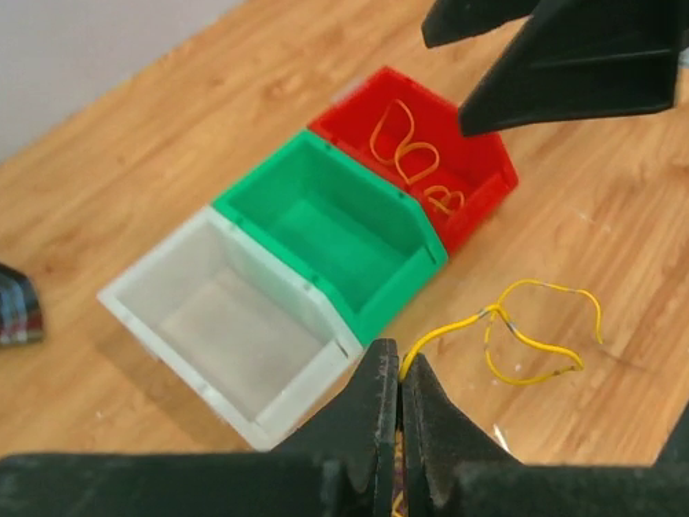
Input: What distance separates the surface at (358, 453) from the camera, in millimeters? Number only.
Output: 80
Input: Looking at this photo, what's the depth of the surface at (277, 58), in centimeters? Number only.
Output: 75.3
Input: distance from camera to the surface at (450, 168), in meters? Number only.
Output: 0.636
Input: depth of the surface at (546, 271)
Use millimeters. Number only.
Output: 573
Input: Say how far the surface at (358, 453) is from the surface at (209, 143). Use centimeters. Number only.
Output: 64.0
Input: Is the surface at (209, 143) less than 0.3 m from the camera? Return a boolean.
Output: false
